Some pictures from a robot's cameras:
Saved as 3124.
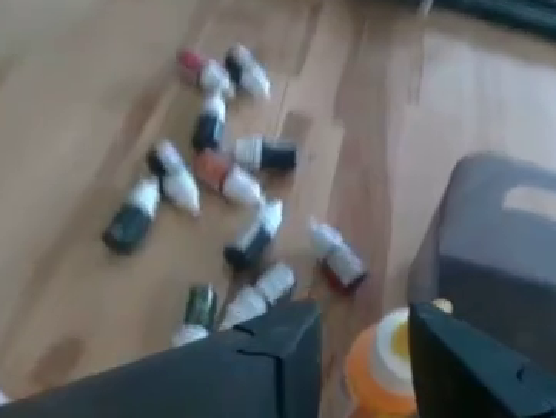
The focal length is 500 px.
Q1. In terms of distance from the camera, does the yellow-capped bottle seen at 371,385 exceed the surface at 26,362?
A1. No

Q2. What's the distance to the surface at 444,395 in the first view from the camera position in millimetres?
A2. 77 millimetres

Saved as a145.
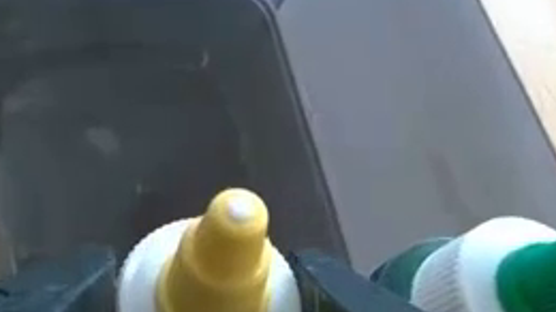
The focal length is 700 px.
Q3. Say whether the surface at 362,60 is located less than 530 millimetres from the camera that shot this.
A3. Yes

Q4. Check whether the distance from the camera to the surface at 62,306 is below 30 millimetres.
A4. No

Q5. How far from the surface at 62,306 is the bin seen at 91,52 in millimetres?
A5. 171 millimetres

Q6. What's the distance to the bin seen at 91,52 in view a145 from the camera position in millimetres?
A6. 229 millimetres

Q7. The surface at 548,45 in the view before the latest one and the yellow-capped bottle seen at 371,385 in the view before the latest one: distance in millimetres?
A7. 479 millimetres

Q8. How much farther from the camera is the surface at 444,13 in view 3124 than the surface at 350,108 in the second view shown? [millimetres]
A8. 253 millimetres

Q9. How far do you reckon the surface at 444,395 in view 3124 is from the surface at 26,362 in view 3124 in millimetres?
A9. 221 millimetres

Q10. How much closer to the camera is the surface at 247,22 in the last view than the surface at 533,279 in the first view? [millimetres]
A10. 45 millimetres

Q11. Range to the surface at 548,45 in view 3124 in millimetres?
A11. 503 millimetres

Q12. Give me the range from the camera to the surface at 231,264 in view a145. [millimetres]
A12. 86 millimetres

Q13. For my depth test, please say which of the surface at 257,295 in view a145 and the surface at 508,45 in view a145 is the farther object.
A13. The surface at 508,45 in view a145

